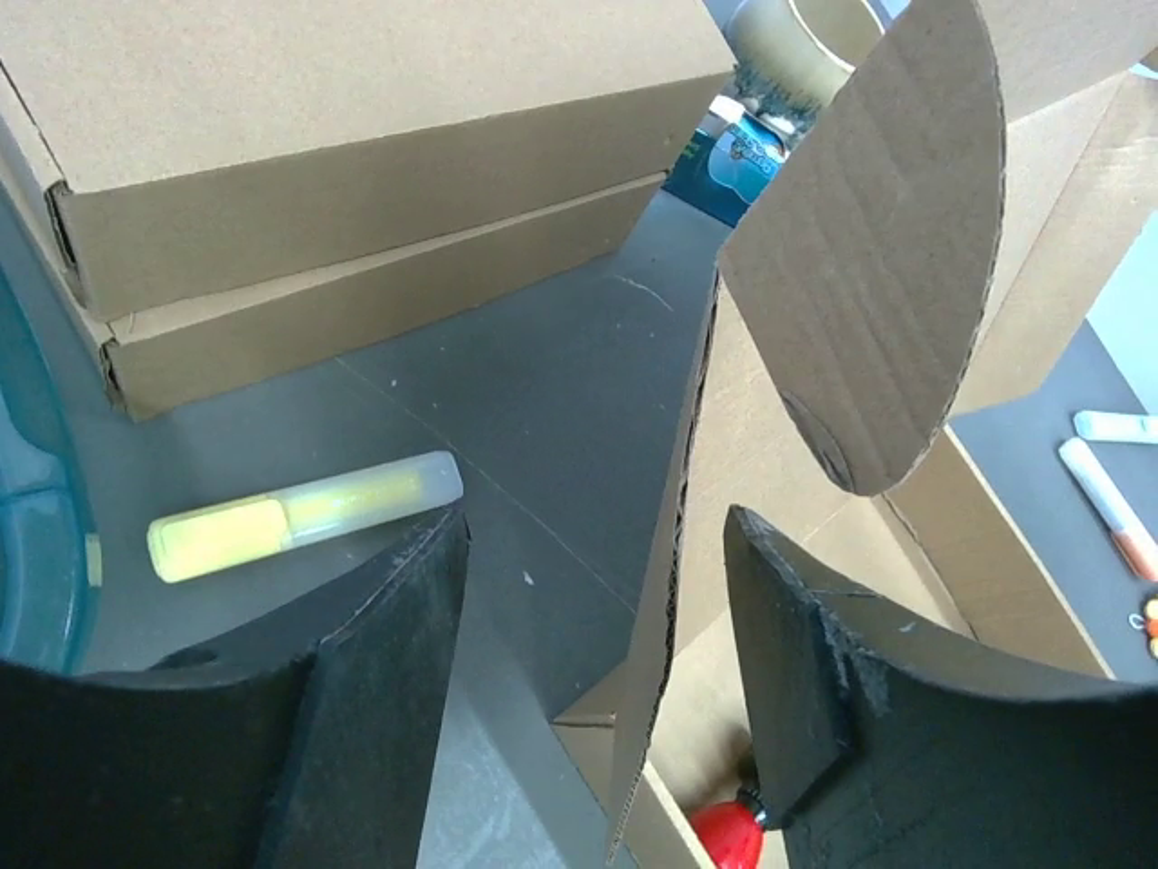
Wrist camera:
Q1. How much jaw opening does the yellow marker at (203, 542) require? Round it. Write numbers in words.
A1. Two centimetres.

